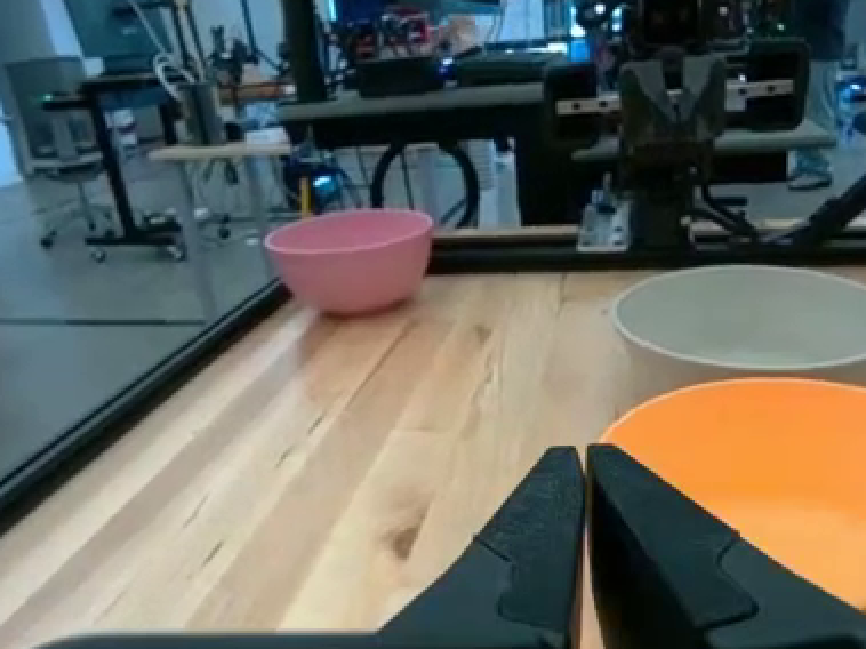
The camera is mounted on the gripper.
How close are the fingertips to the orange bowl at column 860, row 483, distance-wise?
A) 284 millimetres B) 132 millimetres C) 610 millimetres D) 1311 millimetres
A) 284 millimetres
